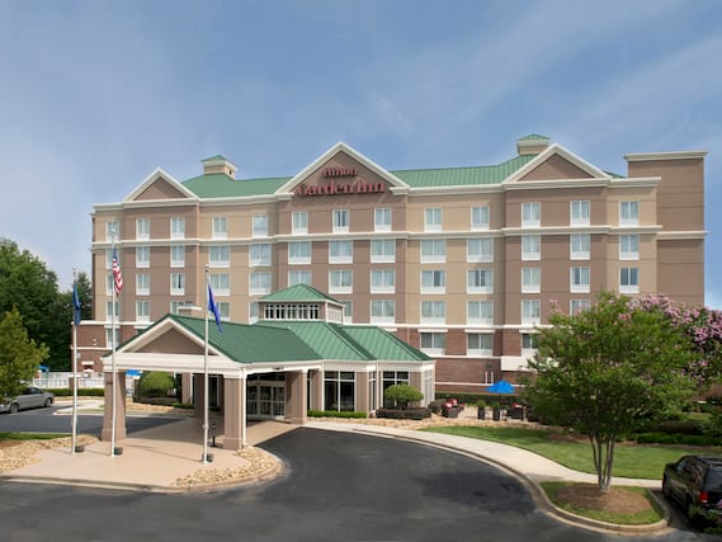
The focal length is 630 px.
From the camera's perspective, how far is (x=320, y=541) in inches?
647

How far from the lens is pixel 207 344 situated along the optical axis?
88.3 ft

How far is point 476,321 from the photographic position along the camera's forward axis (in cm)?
5526

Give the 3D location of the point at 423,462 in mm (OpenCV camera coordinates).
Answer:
(2643, 8143, 26676)

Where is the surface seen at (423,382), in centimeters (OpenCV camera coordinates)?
(414, 744, 4181)

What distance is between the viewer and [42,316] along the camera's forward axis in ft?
254

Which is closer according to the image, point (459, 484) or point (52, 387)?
point (459, 484)

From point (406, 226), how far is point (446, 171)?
740 cm

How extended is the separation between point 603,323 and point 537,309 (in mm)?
33152

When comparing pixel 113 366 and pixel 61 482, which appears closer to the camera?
pixel 61 482

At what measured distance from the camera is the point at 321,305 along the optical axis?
46637 mm

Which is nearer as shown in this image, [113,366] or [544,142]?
[113,366]

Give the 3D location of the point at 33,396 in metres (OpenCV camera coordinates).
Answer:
(-23.65, 9.07, 45.15)

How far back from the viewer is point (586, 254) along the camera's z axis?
51852mm

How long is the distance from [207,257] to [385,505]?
46043 millimetres

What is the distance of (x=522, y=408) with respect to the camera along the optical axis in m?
39.4

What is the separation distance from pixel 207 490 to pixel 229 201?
141 feet

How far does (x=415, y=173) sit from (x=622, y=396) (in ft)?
141

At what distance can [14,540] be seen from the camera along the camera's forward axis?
16374mm

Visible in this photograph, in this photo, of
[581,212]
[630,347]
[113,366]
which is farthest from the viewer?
[581,212]

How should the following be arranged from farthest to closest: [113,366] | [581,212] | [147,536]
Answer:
1. [581,212]
2. [113,366]
3. [147,536]

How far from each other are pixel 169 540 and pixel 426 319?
1642 inches

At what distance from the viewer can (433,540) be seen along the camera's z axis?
16.6m
